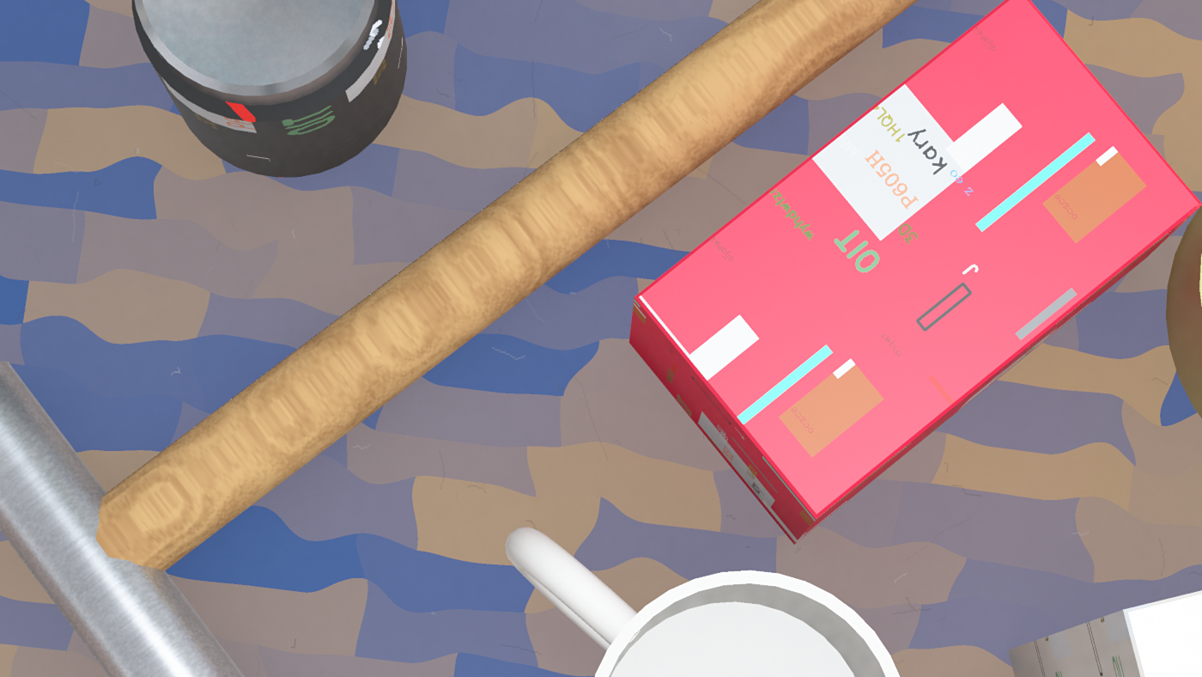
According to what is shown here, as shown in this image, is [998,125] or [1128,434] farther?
[1128,434]

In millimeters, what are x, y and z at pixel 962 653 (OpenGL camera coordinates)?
(93, -81, -862)

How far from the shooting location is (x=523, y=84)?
88.2cm

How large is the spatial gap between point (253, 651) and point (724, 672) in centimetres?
12.1

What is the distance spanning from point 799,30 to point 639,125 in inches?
1.89

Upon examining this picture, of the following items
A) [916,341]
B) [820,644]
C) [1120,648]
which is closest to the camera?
[1120,648]

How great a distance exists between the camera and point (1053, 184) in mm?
797

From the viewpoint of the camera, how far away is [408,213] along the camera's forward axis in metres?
0.877

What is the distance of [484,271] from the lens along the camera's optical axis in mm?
849

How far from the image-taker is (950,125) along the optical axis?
0.798 meters

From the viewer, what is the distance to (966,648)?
33.95 inches

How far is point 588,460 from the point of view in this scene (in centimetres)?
86.8

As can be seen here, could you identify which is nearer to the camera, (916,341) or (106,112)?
(916,341)

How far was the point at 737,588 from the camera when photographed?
805mm

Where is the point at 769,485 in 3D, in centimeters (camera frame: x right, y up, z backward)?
(4.1, -3.6, -82.1)

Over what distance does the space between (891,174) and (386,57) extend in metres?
0.127

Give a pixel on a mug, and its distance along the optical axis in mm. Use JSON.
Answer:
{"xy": [707, 622], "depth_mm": 859}

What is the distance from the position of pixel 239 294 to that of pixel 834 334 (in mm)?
171
